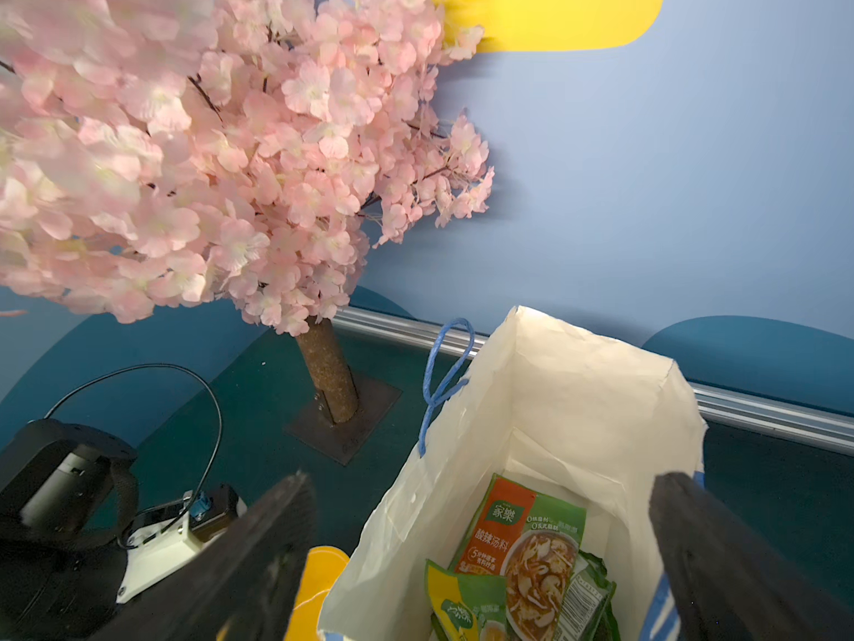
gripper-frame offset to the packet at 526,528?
right 59mm, down 343mm, forward 219mm
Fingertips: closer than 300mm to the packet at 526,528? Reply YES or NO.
NO
